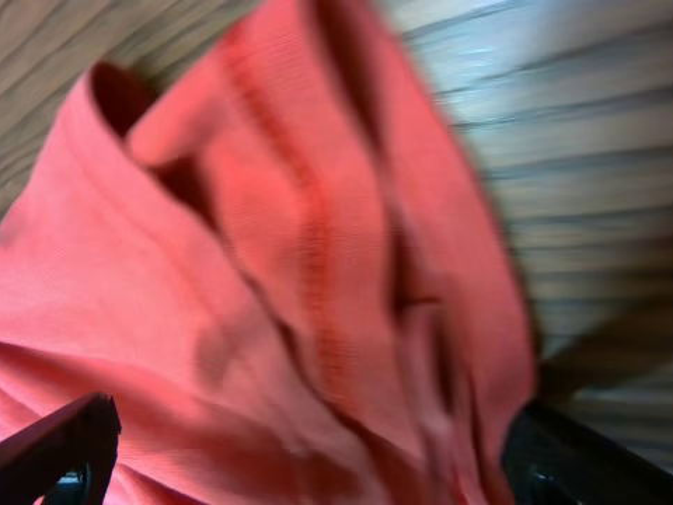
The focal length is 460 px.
Tell me which of the surface at (159, 422) and the surface at (464, 380) is more distant from the lens.
Answer:
Measured from the camera, the farther of the surface at (159, 422) and the surface at (464, 380) is the surface at (159, 422).
I want to know how far the surface at (170, 270) is from the camera.
Answer:
The range from the camera to the surface at (170, 270) is 11.2 cm.
distance camera the surface at (226, 455)
Answer:
The camera is separated from the surface at (226, 455) by 12.4 cm.
